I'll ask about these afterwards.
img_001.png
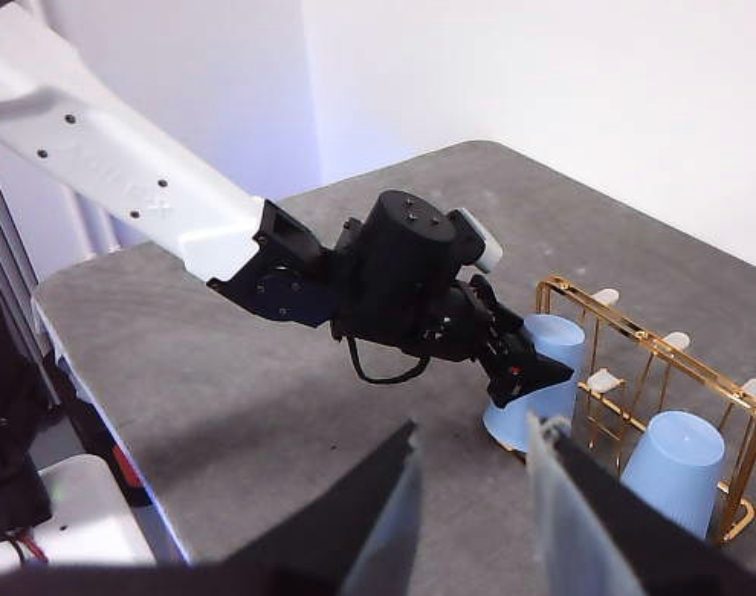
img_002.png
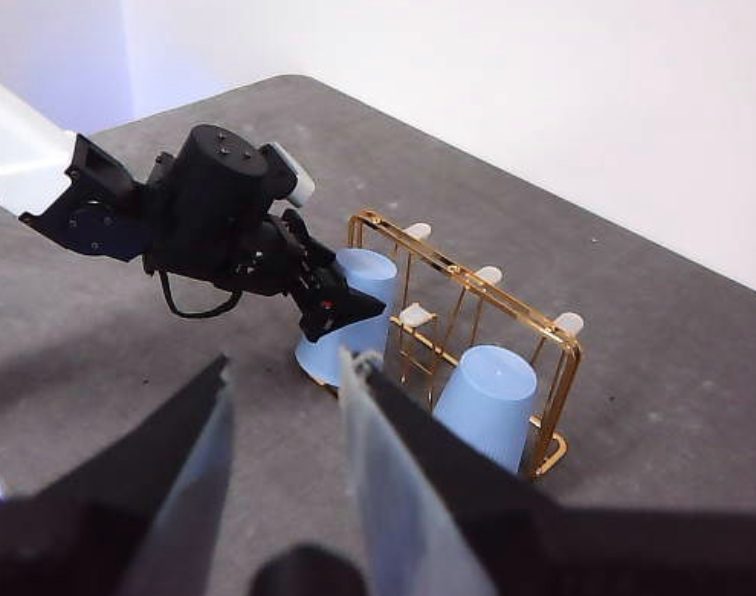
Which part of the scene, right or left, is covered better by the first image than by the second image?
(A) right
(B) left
B
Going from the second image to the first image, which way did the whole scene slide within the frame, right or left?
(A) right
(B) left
A
